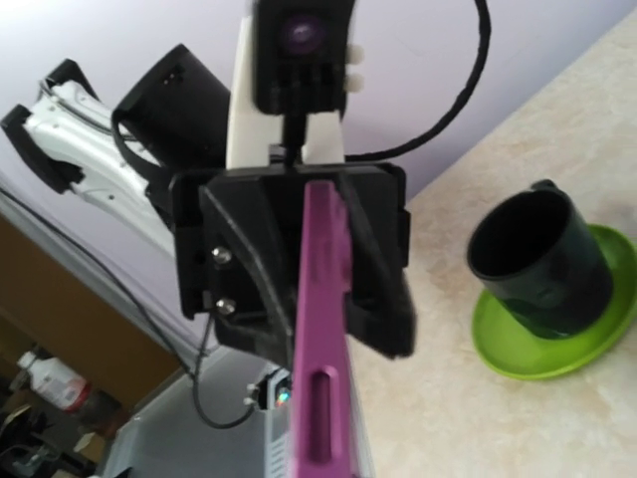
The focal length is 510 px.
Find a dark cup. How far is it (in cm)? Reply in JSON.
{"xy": [551, 263], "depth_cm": 31.0}
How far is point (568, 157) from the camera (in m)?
0.510
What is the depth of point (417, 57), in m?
0.673
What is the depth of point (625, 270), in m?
0.348
